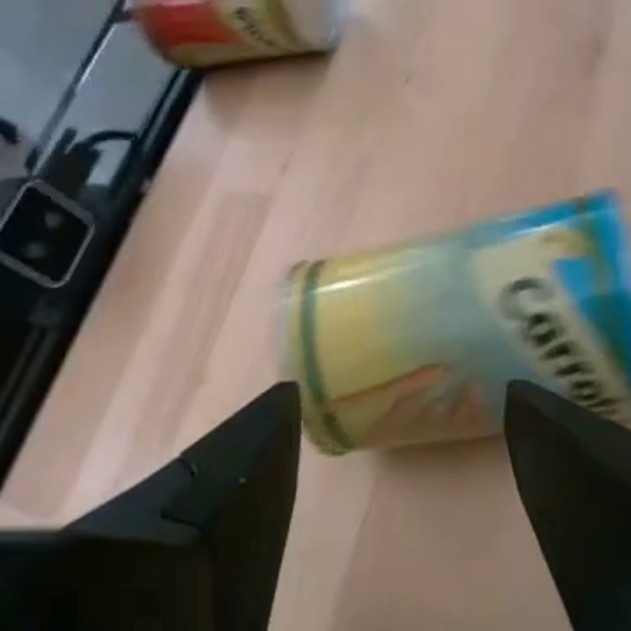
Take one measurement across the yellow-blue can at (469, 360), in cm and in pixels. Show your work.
True span ≈ 6.0 cm
Opposite edges: (439, 233), (487, 434)
Span in the image = √((487 − 439)² + (434 − 233)²) = 207 px
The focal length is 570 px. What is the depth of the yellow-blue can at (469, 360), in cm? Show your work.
Depth = focal length × true span ÷ span in the image = 570 × 6.0 ÷ 207 = 16.5 cm
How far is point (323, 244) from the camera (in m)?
0.264
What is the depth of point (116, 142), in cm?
33.7
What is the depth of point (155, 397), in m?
0.265
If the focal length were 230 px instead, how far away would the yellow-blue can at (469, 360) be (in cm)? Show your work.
Depth = focal length × true span ÷ span in the image = 230 × 6.0 ÷ 207 = 6.7 cm
